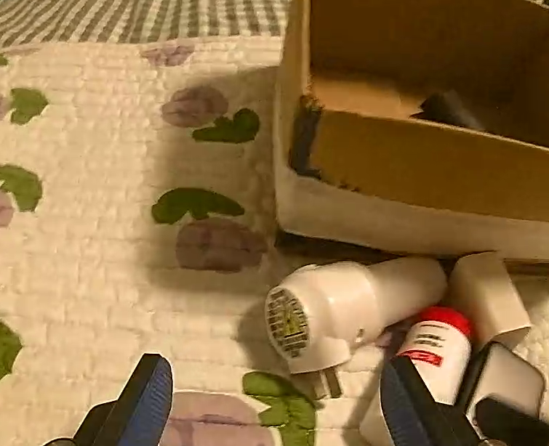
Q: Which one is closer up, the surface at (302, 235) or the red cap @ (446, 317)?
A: The red cap @ (446, 317)
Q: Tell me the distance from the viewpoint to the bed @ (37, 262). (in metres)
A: 0.198 metres
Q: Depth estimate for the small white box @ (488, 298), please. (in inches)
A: 8.3 inches
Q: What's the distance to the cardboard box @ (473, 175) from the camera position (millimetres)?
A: 183 millimetres
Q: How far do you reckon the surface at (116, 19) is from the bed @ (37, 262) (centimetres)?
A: 30.4 centimetres
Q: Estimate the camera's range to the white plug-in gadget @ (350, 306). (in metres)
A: 0.185 metres
